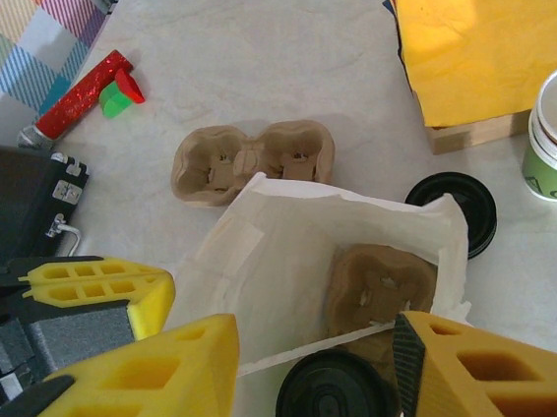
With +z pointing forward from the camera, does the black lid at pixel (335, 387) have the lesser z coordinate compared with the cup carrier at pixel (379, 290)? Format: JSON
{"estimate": "yes"}

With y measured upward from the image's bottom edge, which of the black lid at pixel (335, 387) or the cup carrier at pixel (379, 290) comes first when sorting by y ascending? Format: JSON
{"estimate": "the black lid"}

